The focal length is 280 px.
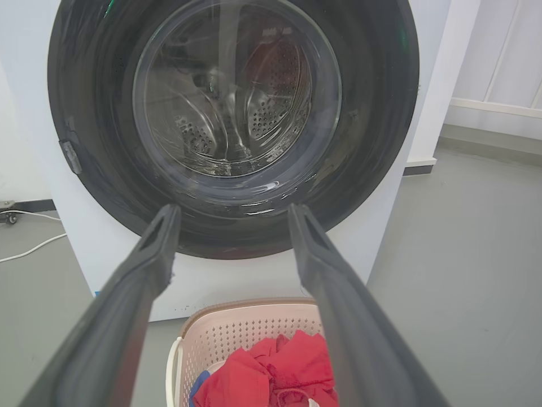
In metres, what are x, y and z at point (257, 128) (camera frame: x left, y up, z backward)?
(0.024, 0.127, -0.467)

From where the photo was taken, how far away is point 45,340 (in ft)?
1.87

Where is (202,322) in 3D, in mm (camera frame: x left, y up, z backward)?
(125, -216, -491)

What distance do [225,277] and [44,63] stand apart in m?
0.47

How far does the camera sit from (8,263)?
0.76m

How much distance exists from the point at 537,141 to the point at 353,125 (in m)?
1.79

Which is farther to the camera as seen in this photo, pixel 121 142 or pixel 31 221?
pixel 31 221

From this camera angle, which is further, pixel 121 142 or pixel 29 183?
pixel 29 183

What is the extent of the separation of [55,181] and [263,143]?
341 millimetres

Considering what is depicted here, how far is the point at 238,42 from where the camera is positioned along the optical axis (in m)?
0.37

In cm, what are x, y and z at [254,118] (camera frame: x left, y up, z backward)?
(2.9, 14.2, -45.6)

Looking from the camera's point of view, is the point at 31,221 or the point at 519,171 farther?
the point at 519,171

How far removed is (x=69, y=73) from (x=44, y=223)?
2.970ft

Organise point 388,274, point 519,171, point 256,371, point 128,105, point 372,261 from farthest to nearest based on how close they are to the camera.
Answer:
1. point 519,171
2. point 388,274
3. point 372,261
4. point 256,371
5. point 128,105

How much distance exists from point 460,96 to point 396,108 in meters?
1.62

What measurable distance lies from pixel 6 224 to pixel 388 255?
4.411ft

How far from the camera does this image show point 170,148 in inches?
17.15

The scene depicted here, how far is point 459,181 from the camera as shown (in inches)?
50.42

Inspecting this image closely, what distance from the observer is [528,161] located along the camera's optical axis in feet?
4.84

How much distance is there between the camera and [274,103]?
451 millimetres

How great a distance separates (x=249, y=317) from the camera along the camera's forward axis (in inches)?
20.73

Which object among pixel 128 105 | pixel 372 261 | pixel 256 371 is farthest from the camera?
pixel 372 261

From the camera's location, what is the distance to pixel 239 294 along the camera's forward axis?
0.60m
